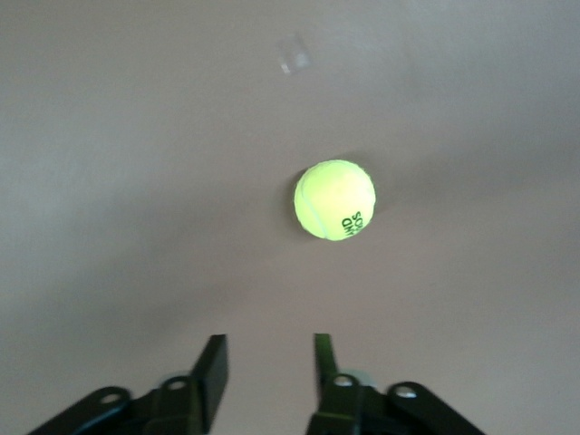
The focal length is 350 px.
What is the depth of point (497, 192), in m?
0.343
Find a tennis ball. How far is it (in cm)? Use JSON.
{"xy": [334, 200], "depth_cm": 27.2}
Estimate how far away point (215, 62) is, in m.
0.293
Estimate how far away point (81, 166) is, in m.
0.306
